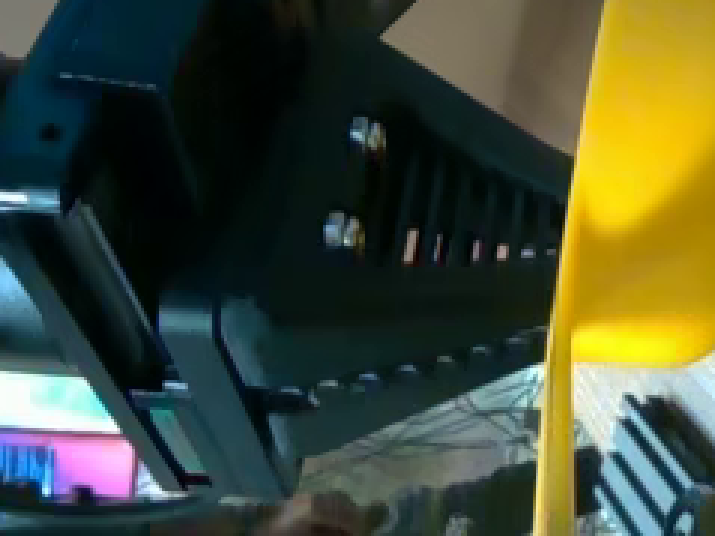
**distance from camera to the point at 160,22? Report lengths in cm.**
14.5

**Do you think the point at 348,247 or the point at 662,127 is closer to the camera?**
point at 662,127

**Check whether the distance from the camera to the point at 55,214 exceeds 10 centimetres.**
yes

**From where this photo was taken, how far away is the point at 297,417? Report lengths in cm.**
17.0

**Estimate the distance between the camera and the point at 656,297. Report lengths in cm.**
12.3

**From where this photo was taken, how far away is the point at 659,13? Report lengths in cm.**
11.9

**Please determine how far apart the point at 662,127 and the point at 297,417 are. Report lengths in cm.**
8.3

